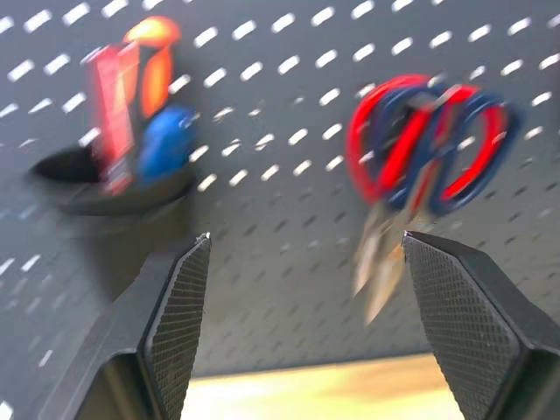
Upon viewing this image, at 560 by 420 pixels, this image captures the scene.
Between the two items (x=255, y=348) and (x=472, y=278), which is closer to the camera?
(x=472, y=278)

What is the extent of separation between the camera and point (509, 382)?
0.062 m

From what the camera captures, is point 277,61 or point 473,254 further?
point 277,61

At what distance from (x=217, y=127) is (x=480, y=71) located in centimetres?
17.3

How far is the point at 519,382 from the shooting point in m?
0.061

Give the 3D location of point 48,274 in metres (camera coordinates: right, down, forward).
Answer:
(-0.193, 0.053, 0.286)

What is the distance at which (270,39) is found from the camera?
0.674ft

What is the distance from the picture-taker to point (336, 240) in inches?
11.16

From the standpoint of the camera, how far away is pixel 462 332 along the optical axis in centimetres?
7.6

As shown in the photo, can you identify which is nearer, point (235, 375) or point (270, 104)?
point (270, 104)

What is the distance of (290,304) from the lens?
1.094 ft

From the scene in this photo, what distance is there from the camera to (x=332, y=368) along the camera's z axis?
0.363 m

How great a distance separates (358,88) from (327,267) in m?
0.153

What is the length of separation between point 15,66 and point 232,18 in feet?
0.449

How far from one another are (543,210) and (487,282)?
0.869 ft

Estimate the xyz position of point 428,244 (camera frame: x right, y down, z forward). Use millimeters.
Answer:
(41, 9, 93)

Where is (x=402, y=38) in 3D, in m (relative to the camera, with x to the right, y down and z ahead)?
(0.075, -0.104, 0.206)

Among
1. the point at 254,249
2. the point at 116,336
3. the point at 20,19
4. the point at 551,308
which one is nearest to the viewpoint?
the point at 116,336

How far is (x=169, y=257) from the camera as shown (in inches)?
3.23

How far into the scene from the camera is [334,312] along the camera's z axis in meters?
0.345

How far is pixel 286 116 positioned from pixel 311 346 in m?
0.256

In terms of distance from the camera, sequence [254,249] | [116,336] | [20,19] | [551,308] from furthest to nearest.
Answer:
[551,308] > [254,249] > [20,19] > [116,336]

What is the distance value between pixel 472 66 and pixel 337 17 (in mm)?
92
